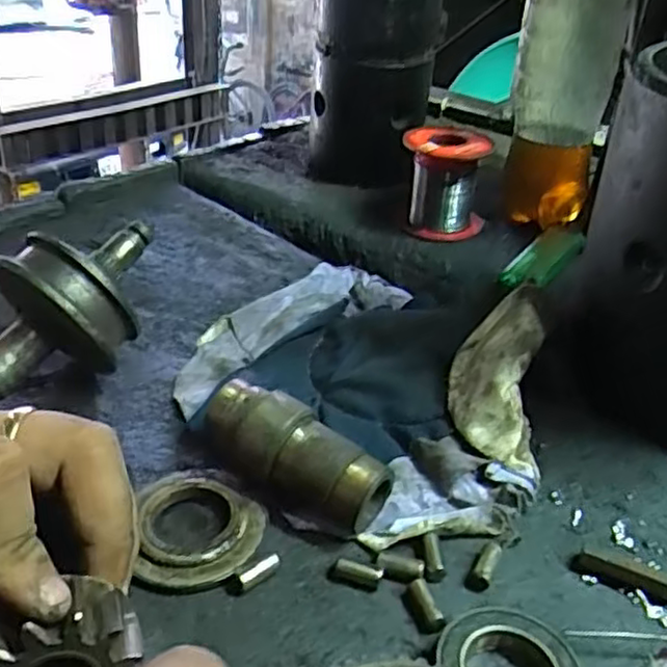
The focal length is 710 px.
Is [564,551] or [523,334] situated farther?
[523,334]

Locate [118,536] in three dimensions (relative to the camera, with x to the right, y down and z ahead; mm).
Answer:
(-56, 53, 185)

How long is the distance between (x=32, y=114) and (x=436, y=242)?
2324mm

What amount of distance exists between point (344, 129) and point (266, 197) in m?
0.07

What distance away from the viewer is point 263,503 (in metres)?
0.25

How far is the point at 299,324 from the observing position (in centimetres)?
32.9

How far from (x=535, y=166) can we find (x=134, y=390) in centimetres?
26.3

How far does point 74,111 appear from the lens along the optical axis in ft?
7.78

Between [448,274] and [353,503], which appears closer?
[353,503]

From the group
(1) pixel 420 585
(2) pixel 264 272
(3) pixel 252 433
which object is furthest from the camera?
(2) pixel 264 272

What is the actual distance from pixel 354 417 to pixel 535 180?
21.3 cm

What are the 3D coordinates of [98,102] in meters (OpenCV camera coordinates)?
(-0.868, -0.853, 2.605)

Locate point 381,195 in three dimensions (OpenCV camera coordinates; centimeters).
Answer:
(3.2, -9.2, 47.0)

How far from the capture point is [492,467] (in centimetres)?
26.4

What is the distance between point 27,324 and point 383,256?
0.693 feet

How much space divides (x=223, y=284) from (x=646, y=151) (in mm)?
216

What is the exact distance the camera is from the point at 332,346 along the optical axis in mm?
316

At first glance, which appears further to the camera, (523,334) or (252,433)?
(523,334)

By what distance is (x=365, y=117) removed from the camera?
0.46 meters

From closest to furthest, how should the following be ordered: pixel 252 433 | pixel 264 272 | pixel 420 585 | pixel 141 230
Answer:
1. pixel 420 585
2. pixel 252 433
3. pixel 141 230
4. pixel 264 272

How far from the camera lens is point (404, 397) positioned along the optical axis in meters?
0.28

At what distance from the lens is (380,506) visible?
24.9 centimetres

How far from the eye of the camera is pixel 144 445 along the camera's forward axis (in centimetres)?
28.1
